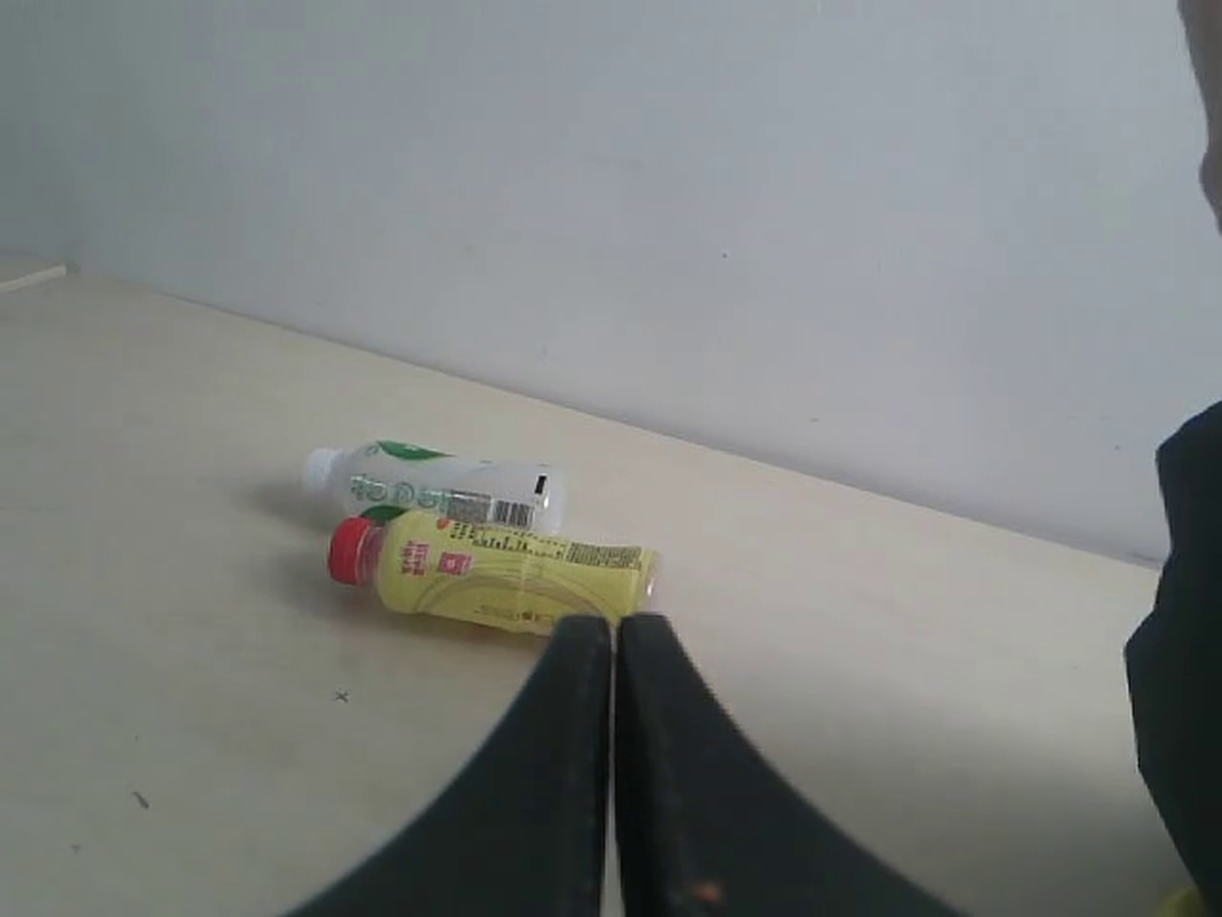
Q1. The bottle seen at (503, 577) stays where it is. Does the white cap seen at (319, 463) need to be moved left or right to reach it?
[a] left [b] right
A1. b

Q2. If the fingers spread to 0.02 metres, is the bottle narrow enough for them?
[a] Yes [b] No
A2. b

